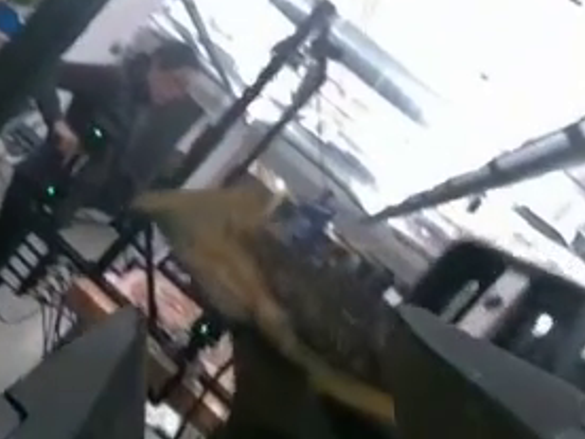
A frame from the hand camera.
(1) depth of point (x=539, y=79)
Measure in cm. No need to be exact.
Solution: 399 cm
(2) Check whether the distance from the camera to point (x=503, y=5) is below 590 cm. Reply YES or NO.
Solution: YES
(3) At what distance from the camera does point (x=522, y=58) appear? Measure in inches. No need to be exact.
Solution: 155 in
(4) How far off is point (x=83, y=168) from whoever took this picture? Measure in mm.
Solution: 1988 mm
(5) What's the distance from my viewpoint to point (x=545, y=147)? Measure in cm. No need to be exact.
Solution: 414 cm
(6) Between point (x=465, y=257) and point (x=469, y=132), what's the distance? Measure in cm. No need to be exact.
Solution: 474 cm
